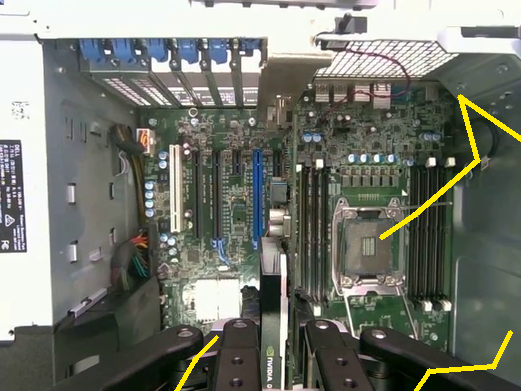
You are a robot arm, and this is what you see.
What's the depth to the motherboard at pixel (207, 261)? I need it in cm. 33.1
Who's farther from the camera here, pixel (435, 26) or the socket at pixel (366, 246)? socket at pixel (366, 246)
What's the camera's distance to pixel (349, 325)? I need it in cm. 33.9
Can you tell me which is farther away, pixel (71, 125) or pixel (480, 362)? pixel (480, 362)
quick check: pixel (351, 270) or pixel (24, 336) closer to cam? pixel (24, 336)
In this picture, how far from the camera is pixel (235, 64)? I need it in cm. 22.1
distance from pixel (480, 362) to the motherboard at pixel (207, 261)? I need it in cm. 27.9
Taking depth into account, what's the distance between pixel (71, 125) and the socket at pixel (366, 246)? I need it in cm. 28.4
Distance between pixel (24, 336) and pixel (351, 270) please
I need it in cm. 27.7
